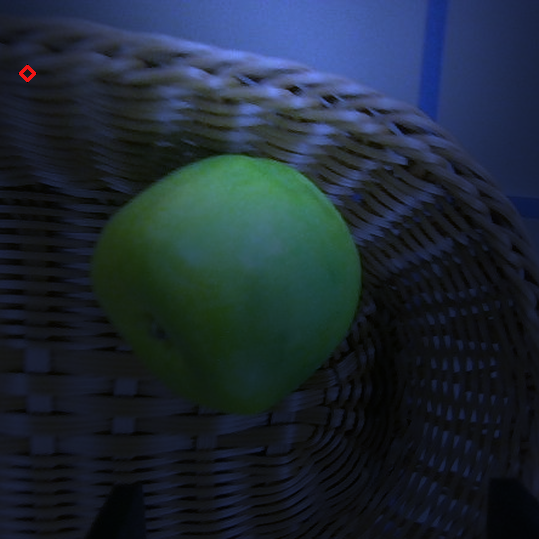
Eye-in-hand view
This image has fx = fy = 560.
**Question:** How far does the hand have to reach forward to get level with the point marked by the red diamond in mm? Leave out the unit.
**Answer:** 12

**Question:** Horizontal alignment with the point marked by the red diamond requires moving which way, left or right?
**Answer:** left

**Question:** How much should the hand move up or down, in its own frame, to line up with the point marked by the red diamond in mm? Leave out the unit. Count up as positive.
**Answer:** 119

